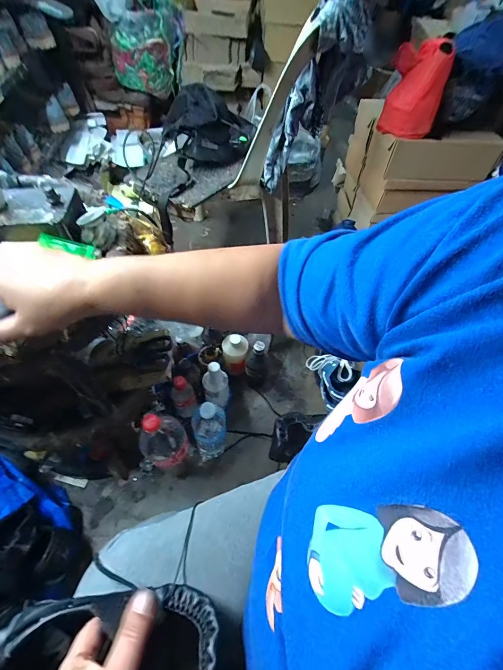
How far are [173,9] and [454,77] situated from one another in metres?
1.21

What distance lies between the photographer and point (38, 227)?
43.4 centimetres

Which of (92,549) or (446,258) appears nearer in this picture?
(446,258)

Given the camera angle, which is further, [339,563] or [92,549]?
[92,549]

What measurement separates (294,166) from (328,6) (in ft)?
2.74

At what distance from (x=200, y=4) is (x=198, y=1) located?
2.7cm

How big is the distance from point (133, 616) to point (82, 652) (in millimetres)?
47

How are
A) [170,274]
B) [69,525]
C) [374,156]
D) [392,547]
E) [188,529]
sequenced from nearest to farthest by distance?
[392,547] < [170,274] < [188,529] < [69,525] < [374,156]

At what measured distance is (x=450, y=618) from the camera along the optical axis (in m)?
0.14

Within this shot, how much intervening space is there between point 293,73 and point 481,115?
0.56 metres

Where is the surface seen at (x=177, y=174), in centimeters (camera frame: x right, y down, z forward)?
(-20.8, -45.2, 87.7)

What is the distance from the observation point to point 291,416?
0.69m

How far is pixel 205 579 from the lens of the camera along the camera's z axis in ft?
1.08

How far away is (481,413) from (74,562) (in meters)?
0.82

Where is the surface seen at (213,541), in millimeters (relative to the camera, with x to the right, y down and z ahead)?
(-44, 237, 357)

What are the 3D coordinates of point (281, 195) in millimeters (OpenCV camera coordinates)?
(92, -436, 971)

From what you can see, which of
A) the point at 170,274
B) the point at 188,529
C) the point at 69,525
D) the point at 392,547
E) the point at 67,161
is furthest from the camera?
the point at 67,161

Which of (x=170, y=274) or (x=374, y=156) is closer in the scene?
(x=170, y=274)

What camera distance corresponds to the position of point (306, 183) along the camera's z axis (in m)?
1.50

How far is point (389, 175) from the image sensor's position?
889 millimetres

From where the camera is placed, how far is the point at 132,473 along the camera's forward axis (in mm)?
796

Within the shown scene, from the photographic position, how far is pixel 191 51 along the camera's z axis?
135.6 centimetres

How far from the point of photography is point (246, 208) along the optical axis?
1.47 m
